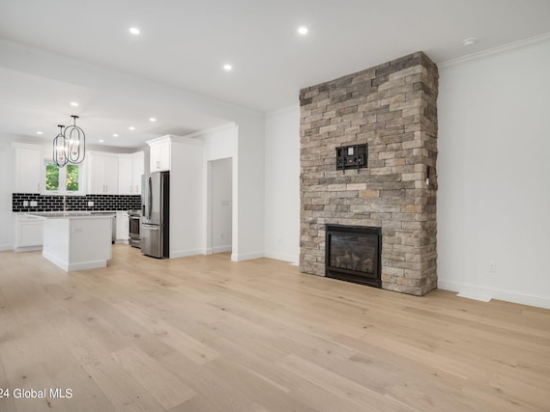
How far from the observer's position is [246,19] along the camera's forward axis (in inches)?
123

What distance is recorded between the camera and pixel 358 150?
170 inches

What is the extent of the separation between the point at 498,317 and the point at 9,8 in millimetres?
5537

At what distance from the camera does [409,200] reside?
3.79m

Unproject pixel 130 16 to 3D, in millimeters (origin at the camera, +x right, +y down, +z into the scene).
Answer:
(-1416, -1855, 3084)

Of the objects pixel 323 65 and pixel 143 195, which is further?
pixel 143 195

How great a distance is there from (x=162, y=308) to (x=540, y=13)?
4800 millimetres

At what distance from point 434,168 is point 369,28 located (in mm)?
1909

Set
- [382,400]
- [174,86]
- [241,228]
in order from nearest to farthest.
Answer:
[382,400], [174,86], [241,228]

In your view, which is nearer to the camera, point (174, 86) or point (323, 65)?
point (323, 65)

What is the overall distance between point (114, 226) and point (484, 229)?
8.62m

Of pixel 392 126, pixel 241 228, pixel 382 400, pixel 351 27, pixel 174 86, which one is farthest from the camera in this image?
pixel 241 228

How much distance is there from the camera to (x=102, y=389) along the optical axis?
1.91 meters

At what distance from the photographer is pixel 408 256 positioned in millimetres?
3804

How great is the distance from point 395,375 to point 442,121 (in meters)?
3.31

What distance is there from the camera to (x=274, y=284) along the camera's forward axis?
4.33 metres

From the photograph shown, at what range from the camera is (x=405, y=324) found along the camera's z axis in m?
2.88

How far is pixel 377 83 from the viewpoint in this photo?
4.11 meters

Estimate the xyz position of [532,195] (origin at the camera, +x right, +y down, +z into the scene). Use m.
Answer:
(2.85, -0.12, 3.37)

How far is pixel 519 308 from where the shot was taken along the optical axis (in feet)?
10.8

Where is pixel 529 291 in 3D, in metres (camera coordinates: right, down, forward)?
(2.83, 0.96, 3.39)

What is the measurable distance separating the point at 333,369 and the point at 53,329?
2.47m

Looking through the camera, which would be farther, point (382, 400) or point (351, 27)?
point (351, 27)
